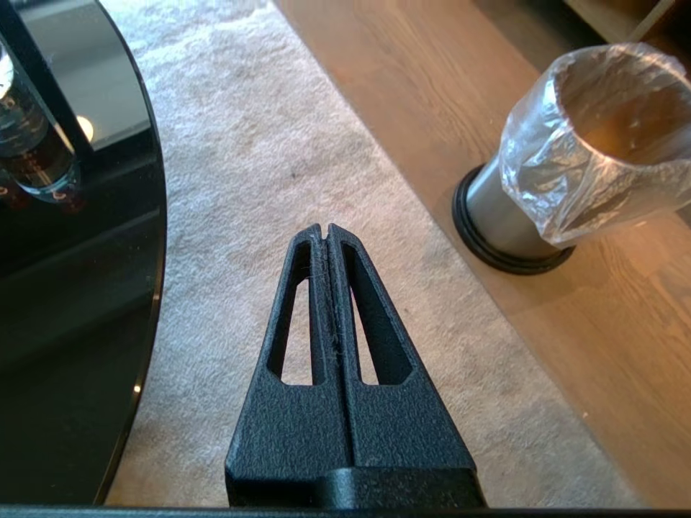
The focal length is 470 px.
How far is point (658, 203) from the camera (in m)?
0.566
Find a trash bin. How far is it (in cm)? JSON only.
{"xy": [560, 167], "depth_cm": 56.4}
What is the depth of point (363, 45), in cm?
102.5
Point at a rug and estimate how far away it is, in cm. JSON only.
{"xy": [278, 166], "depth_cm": 88.6}
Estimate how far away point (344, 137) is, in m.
0.917
